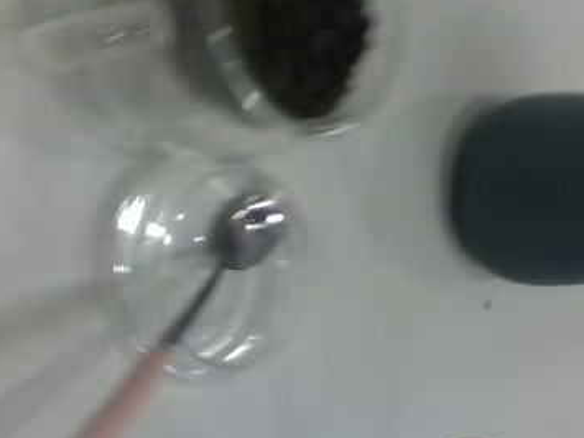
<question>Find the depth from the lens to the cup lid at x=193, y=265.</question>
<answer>~38.5 cm</answer>
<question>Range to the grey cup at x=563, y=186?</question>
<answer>~43.6 cm</answer>
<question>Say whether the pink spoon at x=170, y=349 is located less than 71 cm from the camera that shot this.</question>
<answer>yes</answer>
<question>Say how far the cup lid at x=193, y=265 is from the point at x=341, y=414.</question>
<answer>~11.1 cm</answer>
